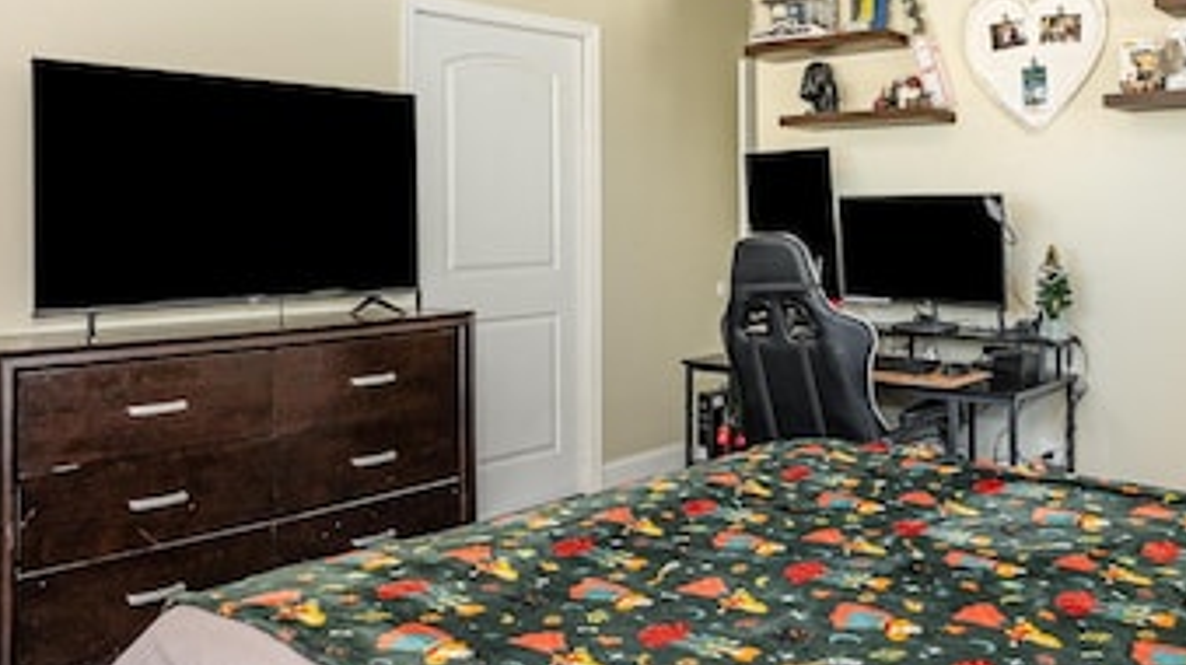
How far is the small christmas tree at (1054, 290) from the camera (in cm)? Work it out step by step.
Opposite edges: (1054, 244), (1053, 334)
Actual size ~ 29.3 cm
Apparent size = sqrt((1054 - 1053)**2 + (334 - 244)**2) = 90 px
Focal length ~ 1150 px
Depth = focal length * actual size / apparent size = 1150 * 29.3 / 90 = 374.4 cm
